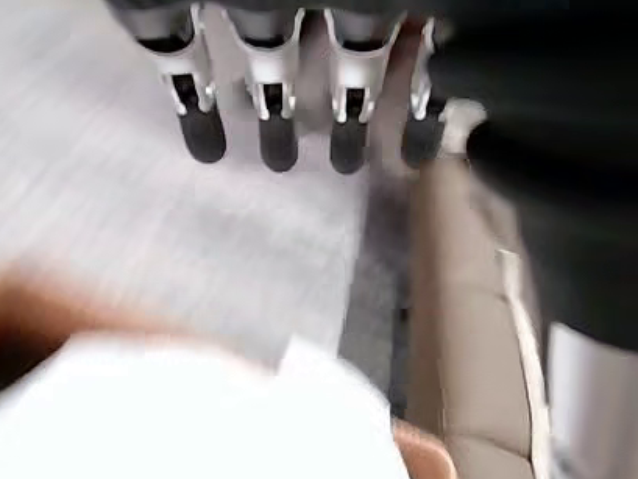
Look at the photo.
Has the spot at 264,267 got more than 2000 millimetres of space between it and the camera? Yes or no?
No.
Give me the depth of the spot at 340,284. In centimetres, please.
93.3 centimetres.
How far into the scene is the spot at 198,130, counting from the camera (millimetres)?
170 millimetres.
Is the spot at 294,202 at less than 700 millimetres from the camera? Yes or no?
No.
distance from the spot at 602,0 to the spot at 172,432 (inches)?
12.0 inches.
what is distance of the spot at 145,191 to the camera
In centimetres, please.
87.1 centimetres.
